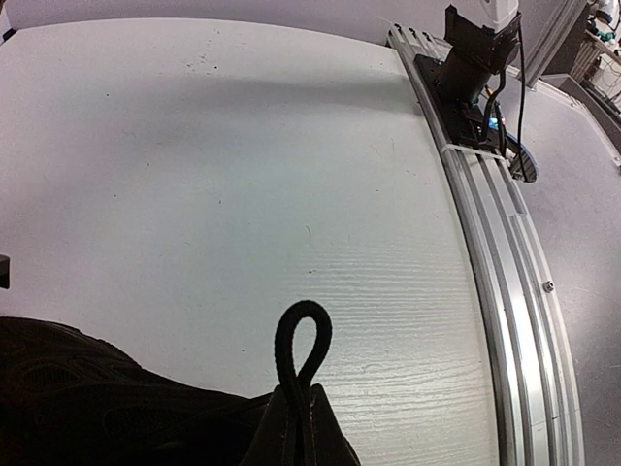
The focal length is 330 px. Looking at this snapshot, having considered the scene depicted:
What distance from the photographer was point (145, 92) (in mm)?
318

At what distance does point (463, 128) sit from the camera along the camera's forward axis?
0.35 meters

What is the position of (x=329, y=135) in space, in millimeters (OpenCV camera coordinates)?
(27, -93, 325)

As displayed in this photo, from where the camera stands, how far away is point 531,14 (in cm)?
42.6

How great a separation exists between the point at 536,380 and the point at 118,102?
1.579 ft

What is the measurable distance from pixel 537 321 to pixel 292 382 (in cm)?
26.0

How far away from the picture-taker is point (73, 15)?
1.326ft

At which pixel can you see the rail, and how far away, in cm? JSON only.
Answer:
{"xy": [505, 291], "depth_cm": 25.1}

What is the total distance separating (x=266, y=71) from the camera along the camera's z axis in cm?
37.2

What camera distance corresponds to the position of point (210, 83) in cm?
34.3

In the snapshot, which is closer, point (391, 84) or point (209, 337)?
point (209, 337)

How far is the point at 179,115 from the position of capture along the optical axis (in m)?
0.31

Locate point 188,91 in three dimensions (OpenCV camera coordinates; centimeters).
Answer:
(-12.5, -14.9, 32.9)

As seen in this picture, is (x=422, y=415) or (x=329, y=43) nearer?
(x=422, y=415)

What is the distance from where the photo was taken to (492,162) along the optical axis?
34.4 centimetres

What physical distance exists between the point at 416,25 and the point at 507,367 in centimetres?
54.2

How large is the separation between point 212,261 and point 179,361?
0.07 m

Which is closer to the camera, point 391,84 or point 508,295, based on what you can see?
point 508,295
